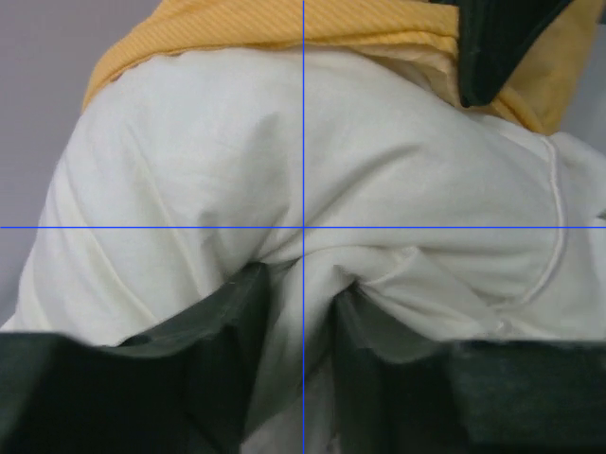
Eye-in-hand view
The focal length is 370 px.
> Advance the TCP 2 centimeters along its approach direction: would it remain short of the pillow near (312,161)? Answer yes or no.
No.
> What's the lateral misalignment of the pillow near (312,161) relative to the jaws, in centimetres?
right: 0.6
